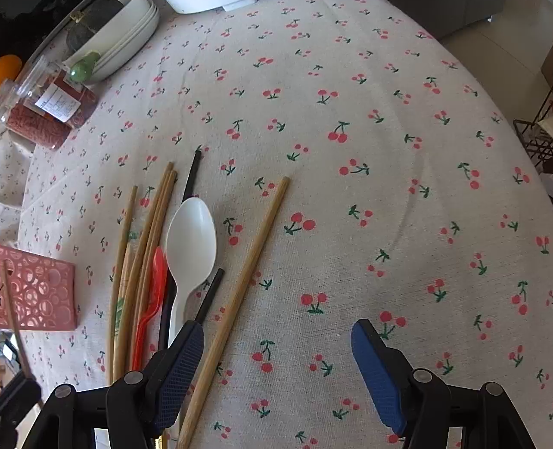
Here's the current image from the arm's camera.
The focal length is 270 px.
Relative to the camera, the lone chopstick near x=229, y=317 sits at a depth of 5.6 in.
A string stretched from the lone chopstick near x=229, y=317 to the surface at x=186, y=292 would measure 1.2 in.
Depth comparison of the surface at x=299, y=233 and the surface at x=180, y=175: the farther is the surface at x=180, y=175.
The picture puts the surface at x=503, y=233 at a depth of 4.4 in.
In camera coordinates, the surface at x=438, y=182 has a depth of 5.2 in.
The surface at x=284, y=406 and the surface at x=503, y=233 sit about 6.3 in from each other.
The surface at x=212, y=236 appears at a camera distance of 6.0 in.
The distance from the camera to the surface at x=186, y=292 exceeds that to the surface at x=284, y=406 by 1.1 in.
